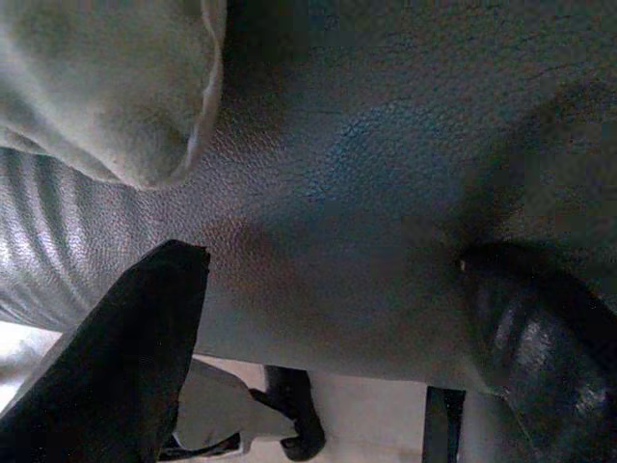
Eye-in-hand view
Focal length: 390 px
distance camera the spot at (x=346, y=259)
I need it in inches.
4.1in.
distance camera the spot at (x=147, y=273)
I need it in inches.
2.9in.
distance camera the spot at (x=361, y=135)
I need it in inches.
3.3in.
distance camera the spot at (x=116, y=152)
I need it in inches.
2.8in.
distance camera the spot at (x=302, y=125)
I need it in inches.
3.5in.
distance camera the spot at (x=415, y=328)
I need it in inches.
4.5in.
